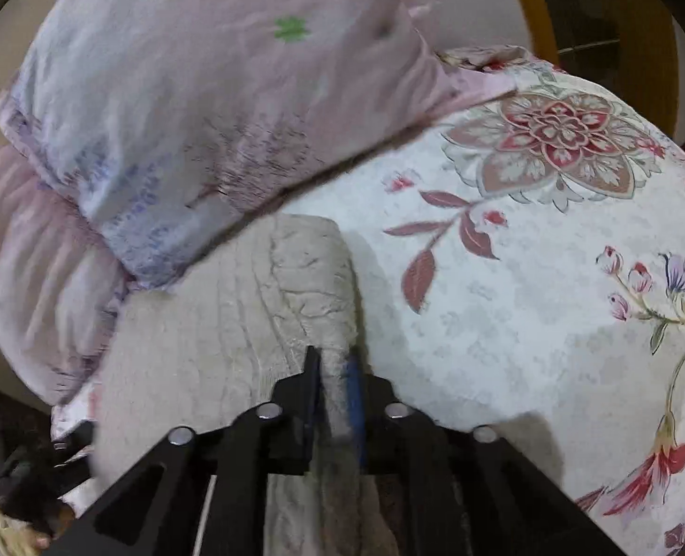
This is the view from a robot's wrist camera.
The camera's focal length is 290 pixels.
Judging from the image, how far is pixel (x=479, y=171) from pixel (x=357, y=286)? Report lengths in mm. ~114 millimetres
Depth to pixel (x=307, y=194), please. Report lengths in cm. About 24.3 centimetres from the camera.
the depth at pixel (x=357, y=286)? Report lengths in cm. Close to 16.9 centimetres.
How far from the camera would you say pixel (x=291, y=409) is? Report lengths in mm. Roughly 82 millimetres from the viewpoint.
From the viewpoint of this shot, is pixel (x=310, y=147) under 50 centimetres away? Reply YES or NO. YES
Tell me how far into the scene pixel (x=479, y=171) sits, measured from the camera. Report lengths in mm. Roughly 170 millimetres from the viewpoint.
